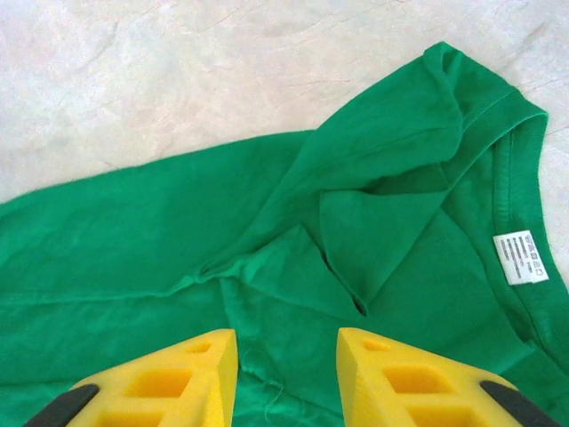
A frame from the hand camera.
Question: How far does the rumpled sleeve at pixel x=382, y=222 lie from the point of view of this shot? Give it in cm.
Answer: Roughly 23.8 centimetres.

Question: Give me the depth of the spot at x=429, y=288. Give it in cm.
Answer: It's roughly 22.4 centimetres from the lens.

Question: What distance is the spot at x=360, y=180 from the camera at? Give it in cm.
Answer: The depth is 23.6 centimetres.

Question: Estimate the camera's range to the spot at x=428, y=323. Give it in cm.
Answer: I'd estimate 22.2 centimetres.

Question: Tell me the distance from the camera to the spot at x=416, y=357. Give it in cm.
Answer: Close to 7.2 centimetres.

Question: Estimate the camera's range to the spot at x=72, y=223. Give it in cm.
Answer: It's roughly 31.3 centimetres from the lens.

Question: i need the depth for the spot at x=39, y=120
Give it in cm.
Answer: Estimated at 34.9 centimetres.

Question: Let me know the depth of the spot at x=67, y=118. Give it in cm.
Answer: 33.8 centimetres, roughly.

